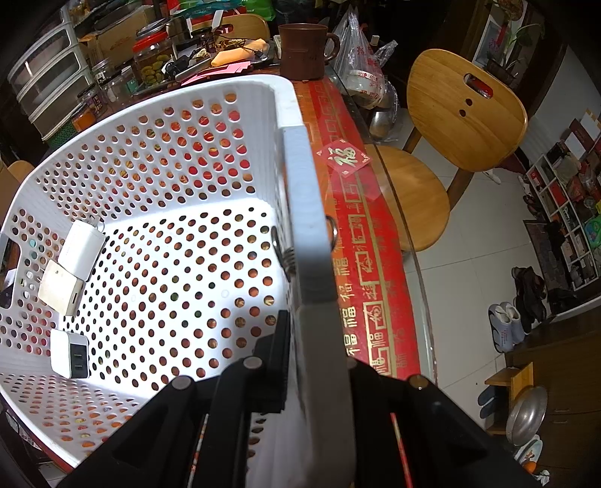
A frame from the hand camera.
Nearer to camera: the spot at 265,117, or the spot at 143,207?
A: the spot at 265,117
B: the spot at 143,207
Answer: A
Nearer to camera: the spot at 473,235, or the spot at 239,161?
A: the spot at 239,161
B: the spot at 473,235
Answer: A
Nearer to camera: the spot at 391,304, or the spot at 348,105?
A: the spot at 348,105
B: the spot at 391,304
Answer: B
